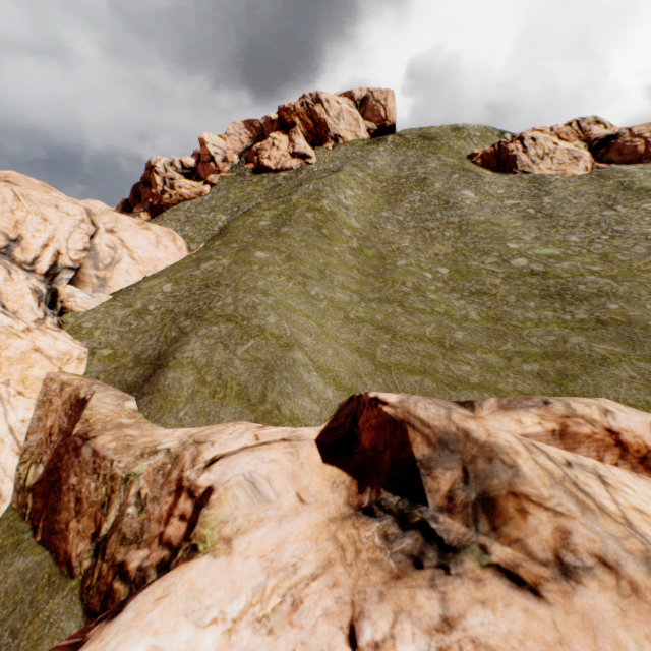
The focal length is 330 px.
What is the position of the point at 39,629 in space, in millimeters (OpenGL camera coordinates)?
(-7415, -7863, -8430)

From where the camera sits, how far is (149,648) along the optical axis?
5.68m

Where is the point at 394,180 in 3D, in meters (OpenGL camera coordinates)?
(10.11, 21.35, -47.94)

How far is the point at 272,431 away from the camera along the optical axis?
12172 mm

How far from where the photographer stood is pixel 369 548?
25.4 ft

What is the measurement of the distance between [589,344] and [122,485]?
21022mm

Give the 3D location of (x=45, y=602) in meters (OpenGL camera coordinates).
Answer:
(-7.67, -7.59, -8.91)

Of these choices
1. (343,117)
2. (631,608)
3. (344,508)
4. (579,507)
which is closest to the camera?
(631,608)

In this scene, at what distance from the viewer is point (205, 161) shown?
6925cm

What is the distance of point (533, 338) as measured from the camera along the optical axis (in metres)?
17.8

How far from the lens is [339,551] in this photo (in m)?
7.89

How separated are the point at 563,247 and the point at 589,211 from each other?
9.05 m

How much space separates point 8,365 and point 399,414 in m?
16.2

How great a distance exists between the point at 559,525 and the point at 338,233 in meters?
27.5

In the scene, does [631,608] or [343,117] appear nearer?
[631,608]

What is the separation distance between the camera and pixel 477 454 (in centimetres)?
921

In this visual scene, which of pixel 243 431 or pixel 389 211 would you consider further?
pixel 389 211

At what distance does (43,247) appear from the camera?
19000 millimetres

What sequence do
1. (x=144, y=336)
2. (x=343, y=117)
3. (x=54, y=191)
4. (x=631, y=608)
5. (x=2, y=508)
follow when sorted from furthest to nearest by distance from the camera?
1. (x=343, y=117)
2. (x=54, y=191)
3. (x=144, y=336)
4. (x=2, y=508)
5. (x=631, y=608)

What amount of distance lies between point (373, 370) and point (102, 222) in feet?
76.8

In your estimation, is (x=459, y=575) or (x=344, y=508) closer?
(x=459, y=575)

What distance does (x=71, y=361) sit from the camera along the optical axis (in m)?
16.6

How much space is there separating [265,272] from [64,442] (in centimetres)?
1426
